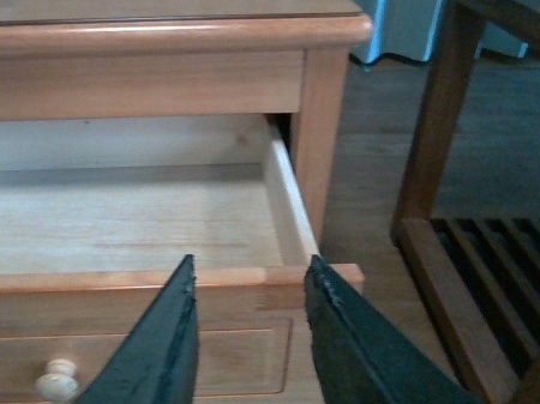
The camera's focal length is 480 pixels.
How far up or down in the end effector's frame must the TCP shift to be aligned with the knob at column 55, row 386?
down: 194 millimetres
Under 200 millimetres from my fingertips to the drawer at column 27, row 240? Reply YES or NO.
NO
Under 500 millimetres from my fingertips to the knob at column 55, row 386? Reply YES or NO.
YES
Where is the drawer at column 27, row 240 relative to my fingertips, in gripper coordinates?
left: 178 millimetres; down: 228 millimetres; forward: 282 millimetres
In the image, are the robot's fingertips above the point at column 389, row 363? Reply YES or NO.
YES
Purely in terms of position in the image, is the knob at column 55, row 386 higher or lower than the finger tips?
lower
